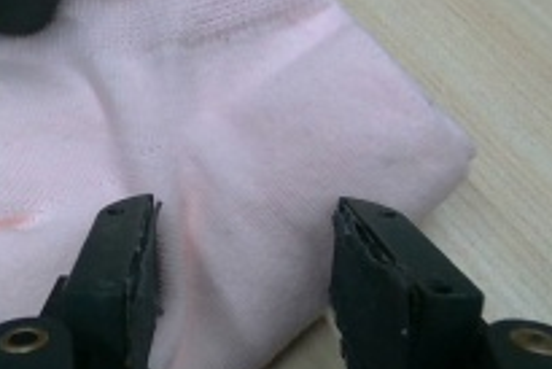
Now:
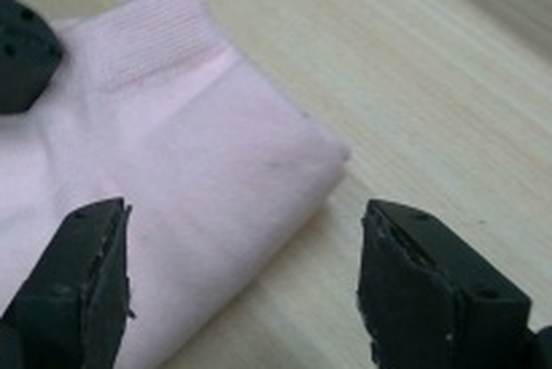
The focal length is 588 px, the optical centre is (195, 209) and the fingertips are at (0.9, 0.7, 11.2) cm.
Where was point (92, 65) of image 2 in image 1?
[171, 10]
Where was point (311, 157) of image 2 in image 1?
[433, 155]
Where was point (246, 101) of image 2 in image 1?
[361, 78]
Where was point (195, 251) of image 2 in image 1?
[288, 253]
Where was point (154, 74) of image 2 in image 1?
[243, 28]
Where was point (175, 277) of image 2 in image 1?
[265, 280]
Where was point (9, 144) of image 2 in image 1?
[63, 100]
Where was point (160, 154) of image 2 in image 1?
[249, 132]
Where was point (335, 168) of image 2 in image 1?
[458, 169]
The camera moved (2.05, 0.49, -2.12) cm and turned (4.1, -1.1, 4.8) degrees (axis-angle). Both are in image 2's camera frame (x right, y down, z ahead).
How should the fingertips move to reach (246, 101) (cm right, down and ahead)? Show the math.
In image 1: (361, 78)
Lens distortion: small
Corrected for the turn = (361, 78) rotated by (-4.1, 1.1, -4.8) degrees = (361, 107)
Parallax in x = 361 − 246 = 115 px
Pixels from centre = 361 − 195 = 166 px
Depth = (focal length × move right − pixels from centre × move ahead) / parallax = (588 × 2.05 − 166 × (-2.12)) / 115 = (1205.4 − (-351.92)) / 115 = 1557.32 / 115 = 13.5 cm
Right of the camera = (x − centre x) × depth / focal length = (246 − 195) × 13.5 / 588 = 1.2 cm
Down from the camera = (y − centre y) × depth / focal length = (101 − 209) × 13.5 / 588 = -2.5 cm
Offset = (right, down, depth) − fingertips = (1.2, -2.5, 13.5) − (0.9, 0.7, 11.2) = (0.3, -3.2, 2.3) cm
Between the fingers? no
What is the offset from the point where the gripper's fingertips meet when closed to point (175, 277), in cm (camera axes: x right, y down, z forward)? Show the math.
In image 1: (265, 280)
Lens distortion: small
Corrected for the turn = (265, 280) rotated by (-4.1, 1.1, -4.8) degrees = (285, 317)
Parallax in x = 285 − 175 = 110 px
Pixels from centre = 285 − 195 = 90 px
Depth = (focal length × move right − pixels from centre × move ahead) / parallax = (588 × 2.05 − 90 × (-2.12)) / 110 = (1205.4 − (-190.8)) / 110 = 1396.2 / 110 = 12.7 cm
Right of the camera = (x − centre x) × depth / focal length = (175 − 195) × 12.7 / 588 = -0.4 cm
Down from the camera = (y − centre y) × depth / focal length = (277 − 209) × 12.7 / 588 = 1.5 cm
Offset = (right, down, depth) − fingertips = (-0.4, 1.5, 12.7) − (0.9, 0.7, 11.2) = (-1.3, 0.8, 1.5) cm
Between the fingers? maybe
